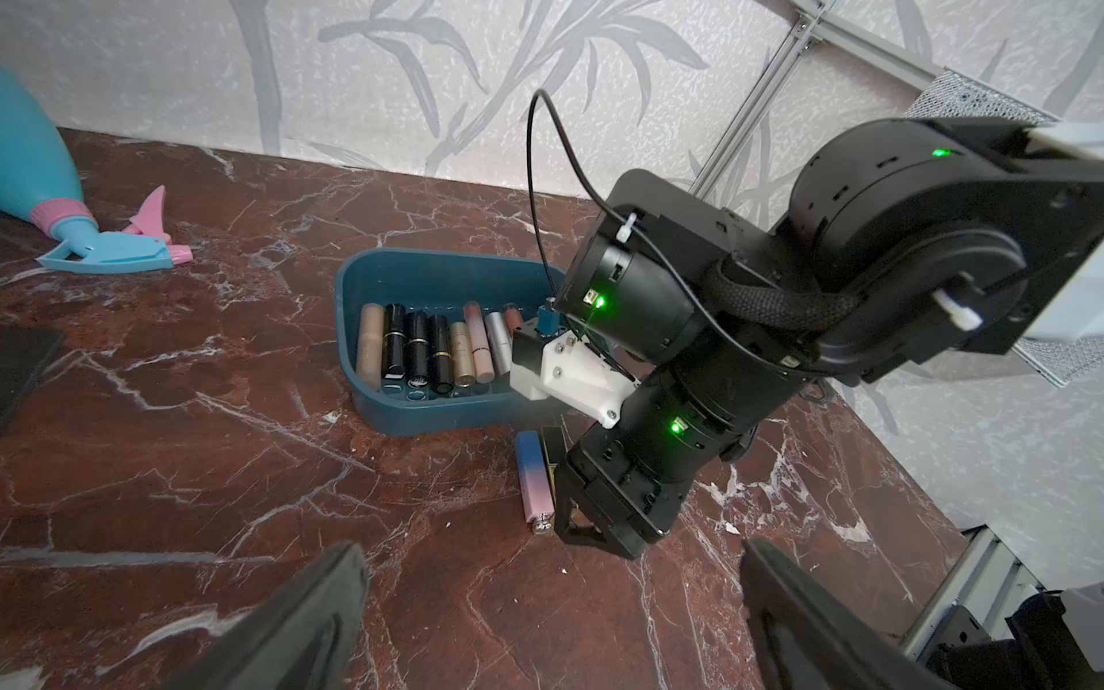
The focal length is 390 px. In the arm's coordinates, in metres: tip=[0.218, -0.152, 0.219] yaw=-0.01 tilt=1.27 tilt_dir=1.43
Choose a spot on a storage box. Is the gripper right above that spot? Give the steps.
Storage box: at (418, 416)
Going straight down, the gripper lands at: (419, 674)
Offset right in the image ≈ -0.038 m
Offset up in the image ≈ 0.135 m
Image right, in the arm's axes = (cos(yaw), sin(yaw)) = (cos(-0.01), sin(-0.01)) = (1.000, -0.010)
Image up, in the arm's axes = (-sin(yaw), cos(yaw)) = (0.010, 1.000)
Move = offset right · image right + offset up · image up = -0.038 · (1.000, -0.010) + 0.135 · (0.010, 1.000) = (-0.037, 0.135) m
New position = tip + move = (0.218, -0.152) + (-0.037, 0.135) = (0.181, -0.017) m
Distance to move = √((-0.037)² + 0.135²) = 0.140 m
Lined up (within 0.02 m)? 0.140 ≥ 0.02, so no
